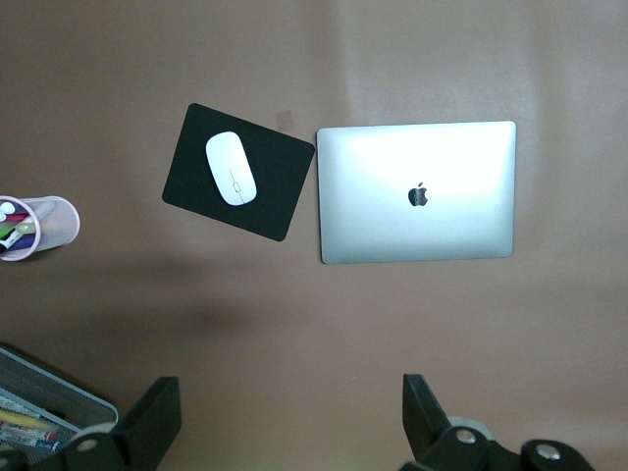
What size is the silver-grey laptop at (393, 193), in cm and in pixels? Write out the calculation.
Real span ≈ 30.2 cm
Edge pixels: (319, 196), (514, 189)
Span in pixels = √((514 - 319)² + (196 - 189)²) = 195 px
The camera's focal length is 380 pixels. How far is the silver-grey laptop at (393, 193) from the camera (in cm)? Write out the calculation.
Distance = focal length · real span / span in pixels = 380 · 30.2 / 195 = 58.9 cm
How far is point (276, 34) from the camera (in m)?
0.566
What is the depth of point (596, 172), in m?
0.584
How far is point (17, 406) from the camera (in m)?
0.579
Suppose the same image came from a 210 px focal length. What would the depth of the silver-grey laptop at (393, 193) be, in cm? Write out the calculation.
Distance = focal length · real span / span in pixels = 210 · 30.2 / 195 = 32.5 cm
